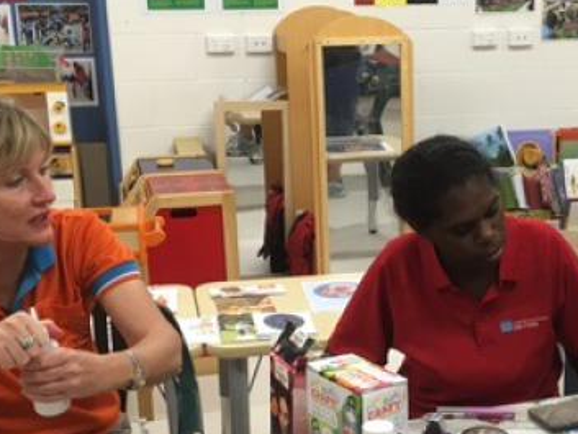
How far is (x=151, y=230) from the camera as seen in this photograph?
362 centimetres

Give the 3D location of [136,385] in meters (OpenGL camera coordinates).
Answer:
(-0.25, -0.28, -1.83)

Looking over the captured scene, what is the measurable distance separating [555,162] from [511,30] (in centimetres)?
65

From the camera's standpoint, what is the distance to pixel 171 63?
474 cm

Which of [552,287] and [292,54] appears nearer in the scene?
[552,287]

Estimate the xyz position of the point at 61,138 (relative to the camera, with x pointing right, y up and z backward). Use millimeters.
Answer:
(-881, 305, -4342)

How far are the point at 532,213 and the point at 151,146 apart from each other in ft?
5.70

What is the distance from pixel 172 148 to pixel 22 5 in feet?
2.85

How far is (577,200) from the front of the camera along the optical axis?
4.70m

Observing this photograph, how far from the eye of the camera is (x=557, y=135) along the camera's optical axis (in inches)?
193

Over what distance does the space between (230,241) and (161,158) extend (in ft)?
2.59

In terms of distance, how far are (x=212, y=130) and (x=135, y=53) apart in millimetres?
471

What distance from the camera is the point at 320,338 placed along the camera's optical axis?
2379 millimetres

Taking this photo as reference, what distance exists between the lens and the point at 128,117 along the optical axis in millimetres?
4786

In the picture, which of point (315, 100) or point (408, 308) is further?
point (315, 100)

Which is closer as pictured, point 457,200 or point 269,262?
point 457,200

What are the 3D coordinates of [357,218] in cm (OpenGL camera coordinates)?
(32, -1, -492)

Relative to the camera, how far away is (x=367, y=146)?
4574 mm

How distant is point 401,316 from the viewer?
2.00 metres

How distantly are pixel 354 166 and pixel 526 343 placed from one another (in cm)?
288

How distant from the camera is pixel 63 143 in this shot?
436cm
